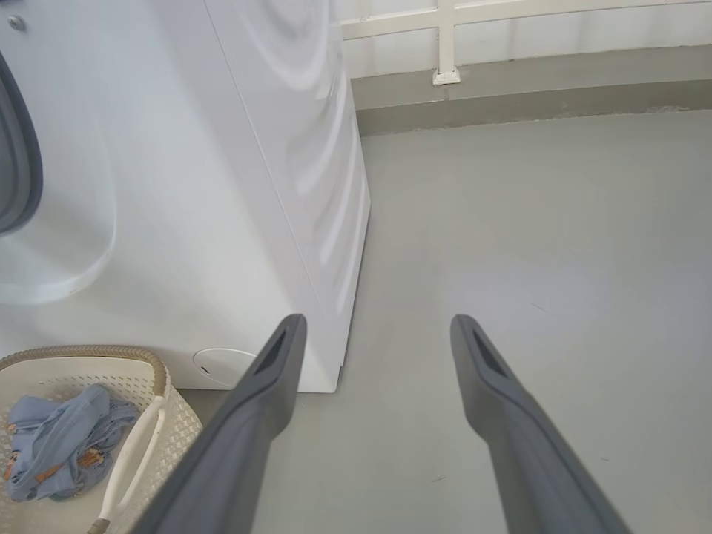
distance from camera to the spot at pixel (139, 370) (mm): 416
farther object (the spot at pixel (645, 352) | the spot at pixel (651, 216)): spot at pixel (651, 216)
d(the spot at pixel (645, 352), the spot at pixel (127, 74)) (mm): 548
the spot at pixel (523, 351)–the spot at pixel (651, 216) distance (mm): 347
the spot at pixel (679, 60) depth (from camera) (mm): 814
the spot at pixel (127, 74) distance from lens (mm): 195
